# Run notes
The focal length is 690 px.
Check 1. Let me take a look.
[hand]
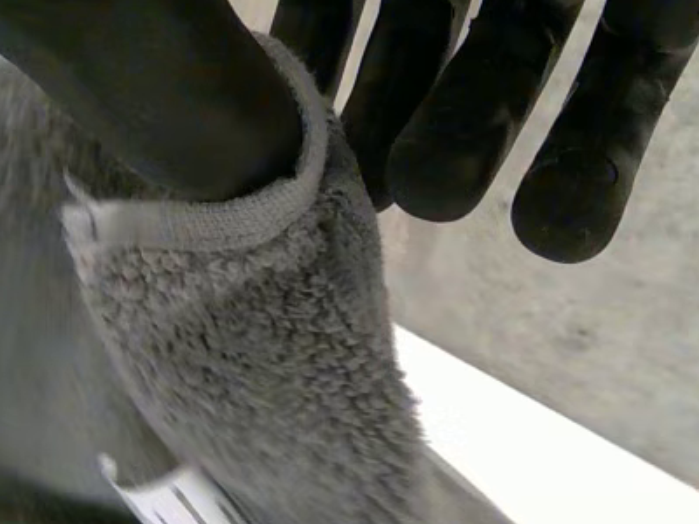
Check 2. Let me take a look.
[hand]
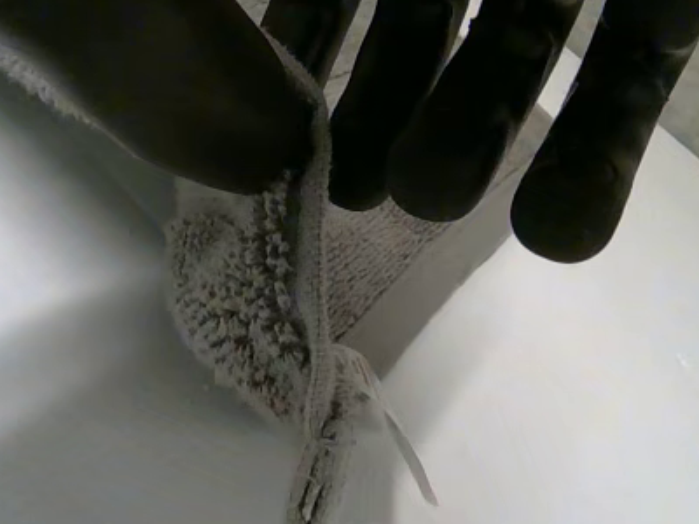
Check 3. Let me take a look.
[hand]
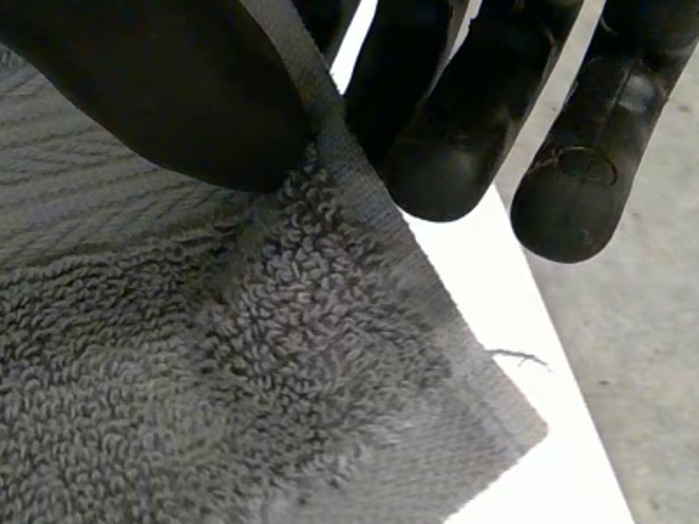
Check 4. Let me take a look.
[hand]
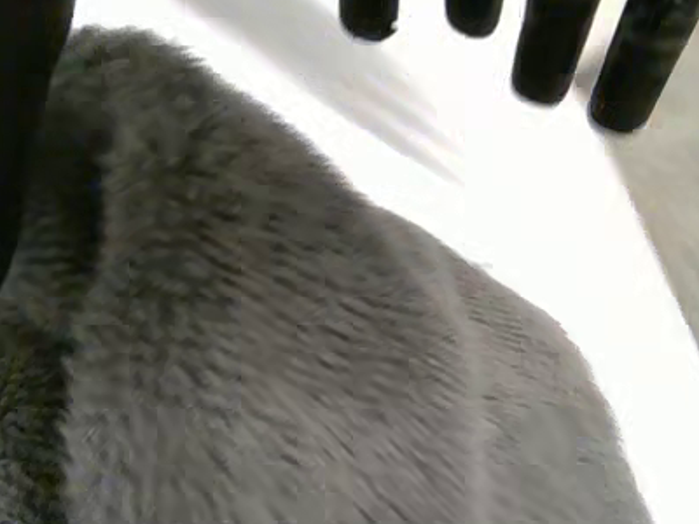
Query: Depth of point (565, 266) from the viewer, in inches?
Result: 19.0 inches
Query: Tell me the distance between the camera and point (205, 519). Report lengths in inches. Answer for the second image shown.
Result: 5.8 inches
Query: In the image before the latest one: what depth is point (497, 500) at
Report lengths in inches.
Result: 13.0 inches
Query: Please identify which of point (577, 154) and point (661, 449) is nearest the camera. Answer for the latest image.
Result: Point (661, 449)
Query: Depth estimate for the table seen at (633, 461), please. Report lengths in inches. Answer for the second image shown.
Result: 9.5 inches
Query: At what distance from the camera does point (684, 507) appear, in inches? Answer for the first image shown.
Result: 21.6 inches
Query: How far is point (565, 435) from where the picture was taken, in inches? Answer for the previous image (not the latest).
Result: 17.6 inches
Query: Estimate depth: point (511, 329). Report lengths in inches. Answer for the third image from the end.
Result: 10.2 inches
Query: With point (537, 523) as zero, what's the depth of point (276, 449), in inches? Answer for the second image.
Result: -1.3 inches
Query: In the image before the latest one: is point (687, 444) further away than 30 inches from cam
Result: No
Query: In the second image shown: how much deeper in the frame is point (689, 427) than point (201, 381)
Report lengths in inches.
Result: 4.3 inches
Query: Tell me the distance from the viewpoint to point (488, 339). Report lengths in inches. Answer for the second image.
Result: 9.8 inches
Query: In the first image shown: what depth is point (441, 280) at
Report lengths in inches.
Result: 26.6 inches
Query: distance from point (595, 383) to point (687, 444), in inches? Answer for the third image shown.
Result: 2.9 inches
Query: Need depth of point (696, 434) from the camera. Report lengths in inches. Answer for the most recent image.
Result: 20.0 inches
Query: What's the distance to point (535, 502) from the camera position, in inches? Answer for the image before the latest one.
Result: 14.4 inches
